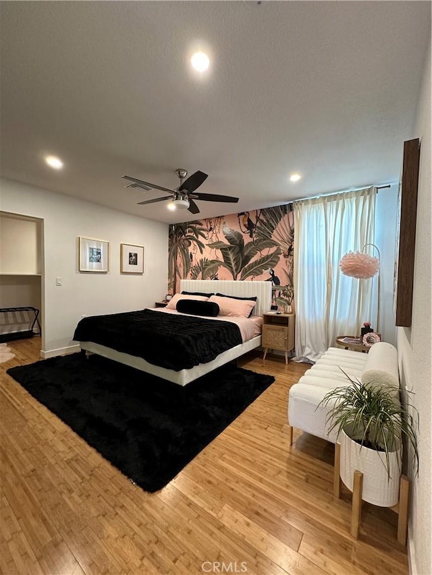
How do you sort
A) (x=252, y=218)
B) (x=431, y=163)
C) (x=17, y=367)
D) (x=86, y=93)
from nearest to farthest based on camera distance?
(x=431, y=163)
(x=86, y=93)
(x=17, y=367)
(x=252, y=218)

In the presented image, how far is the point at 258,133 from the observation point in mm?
2070

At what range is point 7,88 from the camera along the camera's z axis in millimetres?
1627

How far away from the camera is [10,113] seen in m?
1.88

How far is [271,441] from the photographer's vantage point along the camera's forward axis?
1.88 m

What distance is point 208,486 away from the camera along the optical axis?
146cm

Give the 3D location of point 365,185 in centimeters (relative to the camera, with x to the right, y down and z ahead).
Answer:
(207, -142, 316)

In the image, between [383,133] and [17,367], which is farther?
[17,367]

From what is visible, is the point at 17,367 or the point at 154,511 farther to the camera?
the point at 17,367

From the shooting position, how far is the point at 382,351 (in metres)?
1.90

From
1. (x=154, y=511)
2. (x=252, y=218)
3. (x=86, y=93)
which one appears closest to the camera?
(x=154, y=511)

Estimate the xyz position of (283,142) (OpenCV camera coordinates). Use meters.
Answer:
(0.65, -1.40, 2.20)

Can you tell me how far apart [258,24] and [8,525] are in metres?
2.93

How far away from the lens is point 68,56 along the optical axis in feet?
4.53

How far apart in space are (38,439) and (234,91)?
3051 mm

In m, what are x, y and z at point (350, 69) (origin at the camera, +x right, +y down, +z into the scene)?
(0.84, -1.36, 1.42)

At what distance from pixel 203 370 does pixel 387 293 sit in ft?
8.78

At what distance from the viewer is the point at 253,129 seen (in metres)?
2.02

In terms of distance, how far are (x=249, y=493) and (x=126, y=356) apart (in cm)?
205

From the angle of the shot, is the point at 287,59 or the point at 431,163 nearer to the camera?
the point at 431,163

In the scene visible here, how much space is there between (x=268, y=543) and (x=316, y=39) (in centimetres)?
264

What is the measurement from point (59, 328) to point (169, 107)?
3.67 meters

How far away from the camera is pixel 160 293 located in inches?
223
